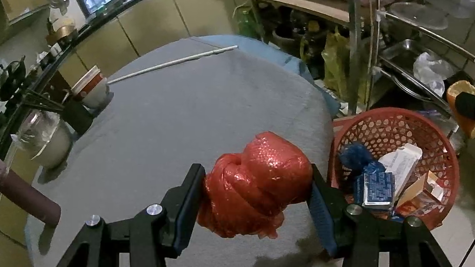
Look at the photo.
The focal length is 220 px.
Prompt: how wide would u say the knotted red plastic bag is
(a) 0.3 inches (b) 1.6 inches (c) 0.5 inches (d) 0.9 inches
Response: b

Prompt: The knotted red plastic bag or the white rod, farther from camera?
(a) the white rod (b) the knotted red plastic bag
Response: a

